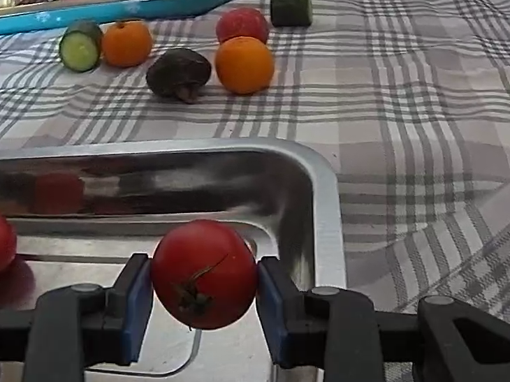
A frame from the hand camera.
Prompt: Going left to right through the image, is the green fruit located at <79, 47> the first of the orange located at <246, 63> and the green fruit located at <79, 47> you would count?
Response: Yes

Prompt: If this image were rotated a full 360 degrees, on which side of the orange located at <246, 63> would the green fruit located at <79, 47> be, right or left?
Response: Left

